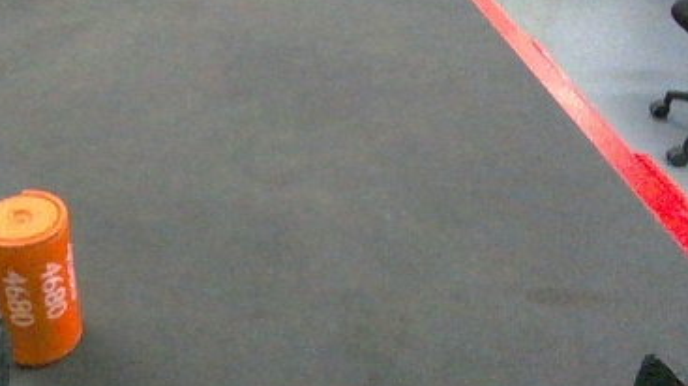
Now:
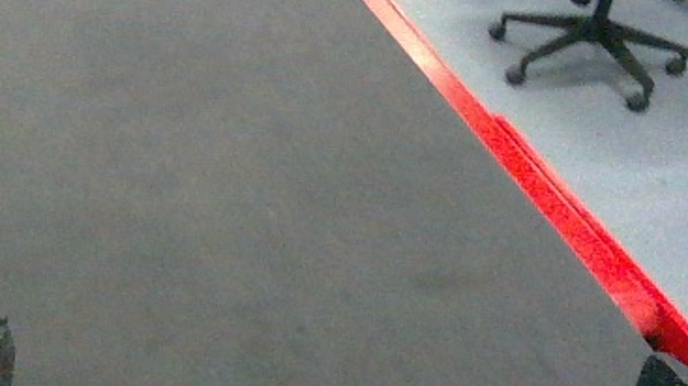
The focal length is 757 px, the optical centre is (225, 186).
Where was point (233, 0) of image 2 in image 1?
[373, 33]
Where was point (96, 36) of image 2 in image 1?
[237, 54]
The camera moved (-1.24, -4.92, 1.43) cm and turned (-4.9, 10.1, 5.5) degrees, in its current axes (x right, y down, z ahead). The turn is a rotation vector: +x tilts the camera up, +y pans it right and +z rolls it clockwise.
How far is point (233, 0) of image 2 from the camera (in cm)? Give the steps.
Same point in image 1: (373, 33)
Lens distortion: small
With the camera's turn undone = (373, 33) rotated by (4.9, -10.1, -5.5) degrees = (221, -40)
Disparity in y = -40 − 0 = -40 px
Pixels from centre = -40 − 186 = -226 px
Depth = (focal length × move down − pixels from centre × move ahead) / disparity = (757 × (-4.92) − (-226) × 1.43) / (-40) = (-3724.44 − (-323.18)) / (-40) = -3401.26 / (-40) = 85.0 cm
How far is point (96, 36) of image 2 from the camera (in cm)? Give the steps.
Same point in image 1: (237, 54)
Lens distortion: small
With the camera's turn undone = (237, 54) rotated by (4.9, -10.1, -5.5) degrees = (85, -10)
Disparity in y = -10 − 36 = -46 px
Pixels from centre = -10 − 186 = -196 px
Depth = (focal length × move down − pixels from centre × move ahead) / disparity = (757 × (-4.92) − (-196) × 1.43) / (-46) = (-3724.44 − (-280.28)) / (-46) = -3444.16 / (-46) = 74.9 cm
